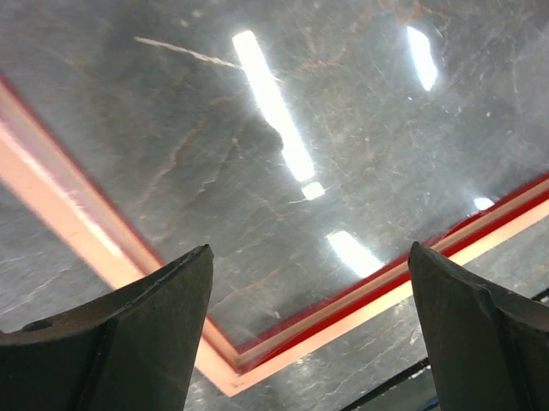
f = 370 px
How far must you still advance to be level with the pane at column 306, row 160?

about 75mm

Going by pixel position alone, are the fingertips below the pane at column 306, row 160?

yes

